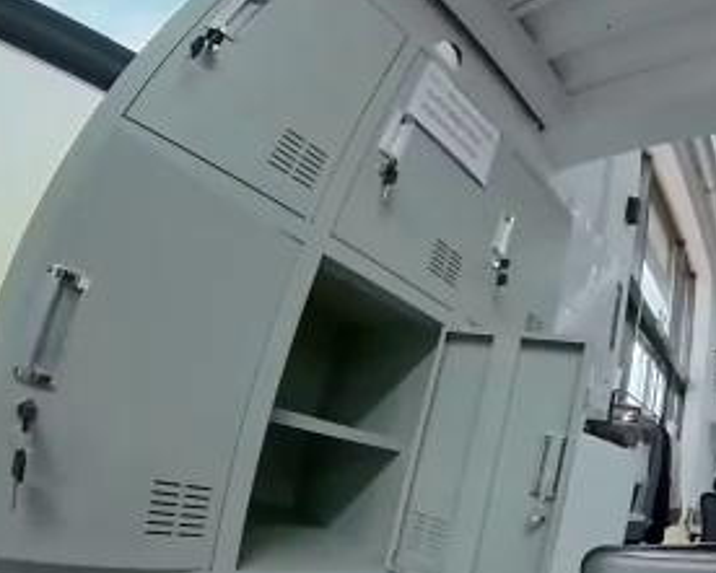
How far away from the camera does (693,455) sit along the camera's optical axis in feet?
11.487

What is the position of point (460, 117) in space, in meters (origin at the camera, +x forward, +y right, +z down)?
(0.751, 0.178, -0.331)

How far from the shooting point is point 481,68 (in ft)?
5.208

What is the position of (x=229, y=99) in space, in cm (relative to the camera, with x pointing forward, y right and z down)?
(51.5, -16.6, -23.4)

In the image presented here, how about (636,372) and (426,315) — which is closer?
(426,315)

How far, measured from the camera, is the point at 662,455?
177.2 cm

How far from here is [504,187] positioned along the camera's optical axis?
80.4cm

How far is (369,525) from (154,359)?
1.521 feet

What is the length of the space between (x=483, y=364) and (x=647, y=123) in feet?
5.064

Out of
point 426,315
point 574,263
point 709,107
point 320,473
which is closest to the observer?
point 426,315

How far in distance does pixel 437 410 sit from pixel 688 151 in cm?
504.3

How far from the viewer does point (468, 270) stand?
709mm

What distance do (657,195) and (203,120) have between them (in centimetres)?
528.3

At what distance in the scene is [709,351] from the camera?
4220 millimetres

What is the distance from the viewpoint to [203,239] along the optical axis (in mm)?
466

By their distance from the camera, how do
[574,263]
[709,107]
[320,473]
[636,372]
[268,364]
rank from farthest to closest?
[636,372] → [709,107] → [574,263] → [320,473] → [268,364]

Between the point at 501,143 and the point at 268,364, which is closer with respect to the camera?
the point at 268,364

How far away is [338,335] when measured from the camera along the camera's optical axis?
97.9 centimetres

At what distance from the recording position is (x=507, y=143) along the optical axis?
82.7 cm

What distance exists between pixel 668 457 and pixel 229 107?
2722 mm

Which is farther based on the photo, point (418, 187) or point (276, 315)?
point (418, 187)

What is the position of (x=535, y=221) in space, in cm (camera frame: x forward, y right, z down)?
(85.9, 39.3, -16.5)

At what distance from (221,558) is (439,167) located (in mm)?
676
